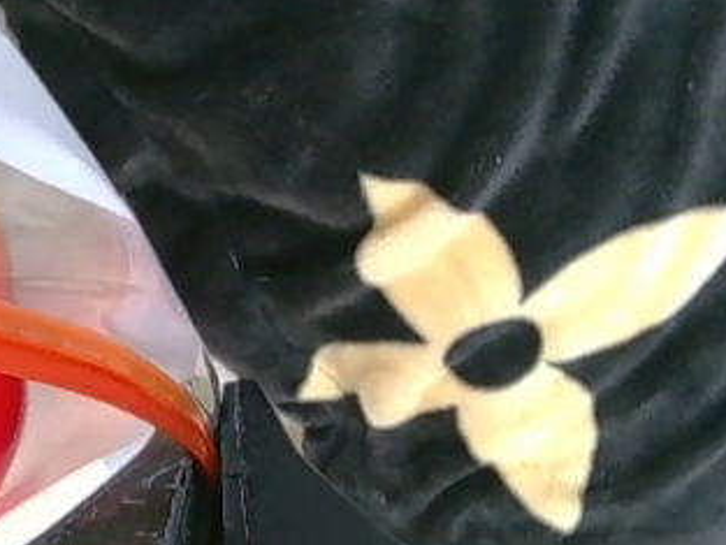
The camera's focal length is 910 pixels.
the spot at pixel (x=314, y=321) rearward offset from the spot at pixel (x=509, y=200) (cm): 4.4
the spot at pixel (x=569, y=539) vs the spot at pixel (x=597, y=128) closest: spot at pixel (x=597, y=128)
deeper of the spot at pixel (x=270, y=481) and the spot at pixel (x=168, y=151): spot at pixel (x=168, y=151)
lens-to-spot at pixel (x=374, y=22) distance (cm): 24.7
